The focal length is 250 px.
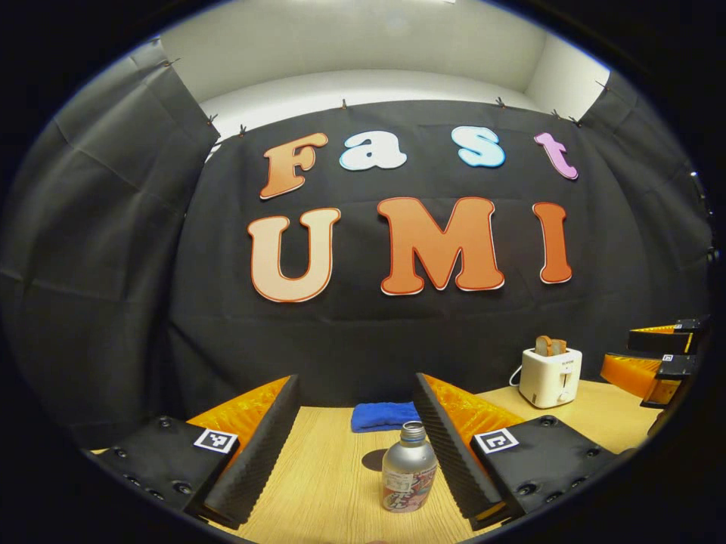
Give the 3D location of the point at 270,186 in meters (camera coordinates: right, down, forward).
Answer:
(-0.349, -0.374, 0.821)

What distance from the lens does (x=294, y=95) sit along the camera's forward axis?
3.633ft

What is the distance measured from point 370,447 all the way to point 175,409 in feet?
2.155

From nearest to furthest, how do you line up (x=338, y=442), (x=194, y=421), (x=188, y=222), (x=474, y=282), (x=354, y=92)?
1. (x=194, y=421)
2. (x=338, y=442)
3. (x=474, y=282)
4. (x=188, y=222)
5. (x=354, y=92)

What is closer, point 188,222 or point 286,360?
point 286,360

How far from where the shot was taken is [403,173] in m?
0.738

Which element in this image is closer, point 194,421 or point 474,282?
point 194,421

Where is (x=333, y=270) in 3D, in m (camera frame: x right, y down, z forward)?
(-0.082, -0.006, 0.664)

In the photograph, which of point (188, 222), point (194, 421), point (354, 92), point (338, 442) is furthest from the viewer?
point (354, 92)

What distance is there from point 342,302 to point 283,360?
261 millimetres

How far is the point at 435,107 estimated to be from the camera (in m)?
0.837

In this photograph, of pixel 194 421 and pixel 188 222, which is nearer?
pixel 194 421

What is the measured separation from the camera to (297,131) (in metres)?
0.927

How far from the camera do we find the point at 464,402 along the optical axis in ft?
0.331

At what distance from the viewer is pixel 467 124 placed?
2.552 ft

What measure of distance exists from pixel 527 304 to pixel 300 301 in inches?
26.77

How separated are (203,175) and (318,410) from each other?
48.21 inches

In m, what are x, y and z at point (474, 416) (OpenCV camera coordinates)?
(0.053, 0.076, 0.085)

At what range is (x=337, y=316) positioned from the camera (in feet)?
2.078

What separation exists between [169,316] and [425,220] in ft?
2.947

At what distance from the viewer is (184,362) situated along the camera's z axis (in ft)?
1.919

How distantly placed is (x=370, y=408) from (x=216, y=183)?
114.1 centimetres

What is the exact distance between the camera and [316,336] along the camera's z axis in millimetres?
629
